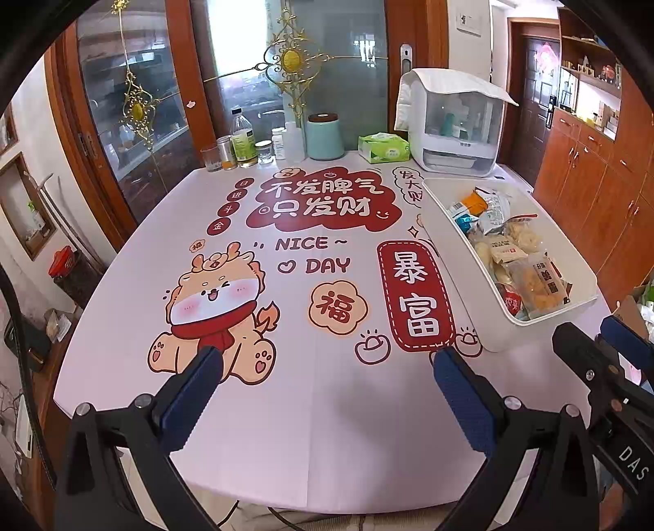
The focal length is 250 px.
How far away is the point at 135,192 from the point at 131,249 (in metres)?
1.086

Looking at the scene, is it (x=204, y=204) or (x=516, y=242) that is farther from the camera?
(x=204, y=204)

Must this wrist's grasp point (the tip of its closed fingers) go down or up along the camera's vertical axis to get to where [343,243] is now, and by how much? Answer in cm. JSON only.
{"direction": "up", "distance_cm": 9.4}

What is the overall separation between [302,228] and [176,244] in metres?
0.284

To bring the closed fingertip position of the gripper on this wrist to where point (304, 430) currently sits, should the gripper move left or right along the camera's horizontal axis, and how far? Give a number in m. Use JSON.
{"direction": "left", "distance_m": 0.022}

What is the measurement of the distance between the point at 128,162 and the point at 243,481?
5.845 ft

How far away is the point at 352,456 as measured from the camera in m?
0.214

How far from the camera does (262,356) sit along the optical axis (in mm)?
303

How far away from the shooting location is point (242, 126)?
2.150 feet

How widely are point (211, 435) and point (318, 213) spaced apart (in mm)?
438

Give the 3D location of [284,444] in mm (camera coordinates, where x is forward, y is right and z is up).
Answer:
(227, -45, -182)

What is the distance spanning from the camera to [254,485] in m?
0.193

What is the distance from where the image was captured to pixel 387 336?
1.017ft

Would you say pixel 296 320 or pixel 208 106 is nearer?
pixel 296 320

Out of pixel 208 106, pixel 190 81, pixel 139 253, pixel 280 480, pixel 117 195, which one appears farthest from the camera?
pixel 117 195

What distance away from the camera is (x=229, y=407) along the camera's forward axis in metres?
0.257

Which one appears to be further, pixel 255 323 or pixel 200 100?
pixel 200 100

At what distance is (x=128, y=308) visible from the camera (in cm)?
36.8

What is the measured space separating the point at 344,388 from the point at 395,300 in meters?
0.145

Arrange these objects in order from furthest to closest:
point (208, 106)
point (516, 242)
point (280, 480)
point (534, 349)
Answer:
1. point (208, 106)
2. point (516, 242)
3. point (534, 349)
4. point (280, 480)

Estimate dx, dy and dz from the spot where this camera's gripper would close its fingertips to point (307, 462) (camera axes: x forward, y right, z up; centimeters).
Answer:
(8.2, -1.9, -16.2)

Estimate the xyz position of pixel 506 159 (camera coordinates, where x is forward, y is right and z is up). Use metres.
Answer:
(2.427, 2.408, 1.570)

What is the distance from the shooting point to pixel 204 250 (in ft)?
1.496

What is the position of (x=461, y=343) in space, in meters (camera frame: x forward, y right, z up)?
(0.290, 0.181, -0.089)

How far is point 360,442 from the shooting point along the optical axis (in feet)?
0.736

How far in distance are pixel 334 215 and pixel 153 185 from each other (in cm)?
155.4

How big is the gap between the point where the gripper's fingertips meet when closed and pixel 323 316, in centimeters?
20.9
